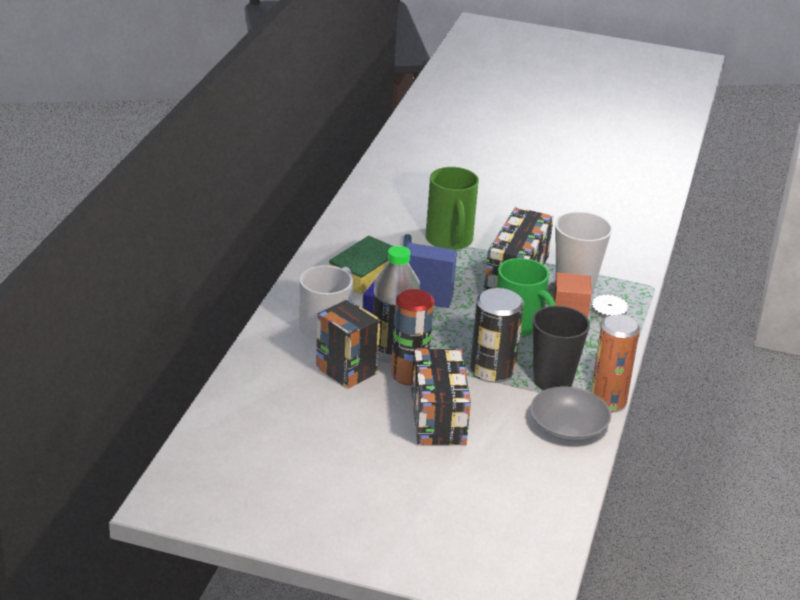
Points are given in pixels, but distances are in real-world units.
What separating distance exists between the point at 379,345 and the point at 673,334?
1603 mm

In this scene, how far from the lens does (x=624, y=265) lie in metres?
2.401

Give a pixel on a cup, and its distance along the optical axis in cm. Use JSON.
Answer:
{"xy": [581, 243], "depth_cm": 225.3}

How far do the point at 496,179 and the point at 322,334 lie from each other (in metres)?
0.660

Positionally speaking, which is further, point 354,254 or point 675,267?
point 675,267

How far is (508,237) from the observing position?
229.9 cm

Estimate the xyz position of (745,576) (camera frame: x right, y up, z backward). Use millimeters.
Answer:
(674, -539, -2894)

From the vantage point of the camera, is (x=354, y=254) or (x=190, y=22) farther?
(x=190, y=22)

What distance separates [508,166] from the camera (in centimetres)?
266.0

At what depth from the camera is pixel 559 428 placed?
203.0 centimetres

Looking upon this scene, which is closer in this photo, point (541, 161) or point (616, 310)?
point (616, 310)

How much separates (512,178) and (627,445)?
845 millimetres

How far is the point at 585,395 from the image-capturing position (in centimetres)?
206.9

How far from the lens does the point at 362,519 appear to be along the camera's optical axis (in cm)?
186.1

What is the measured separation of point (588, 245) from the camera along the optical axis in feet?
7.396

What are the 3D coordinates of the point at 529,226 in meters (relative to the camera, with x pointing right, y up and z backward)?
(0.203, 0.115, -2.330)

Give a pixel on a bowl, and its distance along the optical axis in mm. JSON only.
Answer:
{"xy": [570, 412], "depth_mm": 2061}

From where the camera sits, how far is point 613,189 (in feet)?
8.565

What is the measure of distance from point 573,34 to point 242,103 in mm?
999
